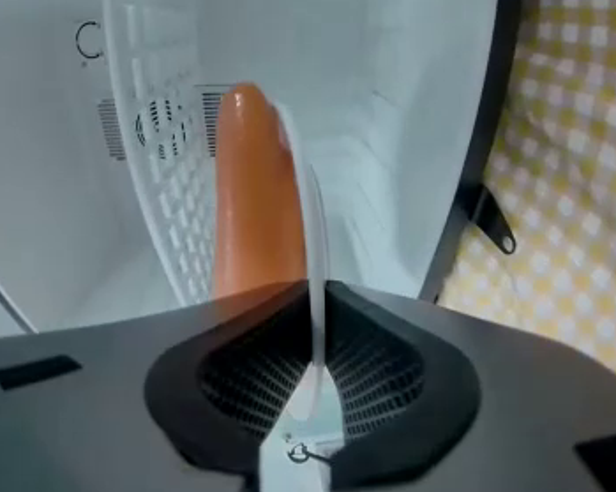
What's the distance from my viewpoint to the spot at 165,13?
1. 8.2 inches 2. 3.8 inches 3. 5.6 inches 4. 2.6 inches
3.
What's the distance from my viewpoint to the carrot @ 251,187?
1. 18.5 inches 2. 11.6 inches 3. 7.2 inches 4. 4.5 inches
4.
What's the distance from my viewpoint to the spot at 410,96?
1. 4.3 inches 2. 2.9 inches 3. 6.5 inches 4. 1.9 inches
3.
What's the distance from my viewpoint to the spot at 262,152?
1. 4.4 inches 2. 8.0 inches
1.
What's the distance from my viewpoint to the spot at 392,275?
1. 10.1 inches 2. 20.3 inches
1.
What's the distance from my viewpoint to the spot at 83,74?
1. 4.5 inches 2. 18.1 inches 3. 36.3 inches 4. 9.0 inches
4.
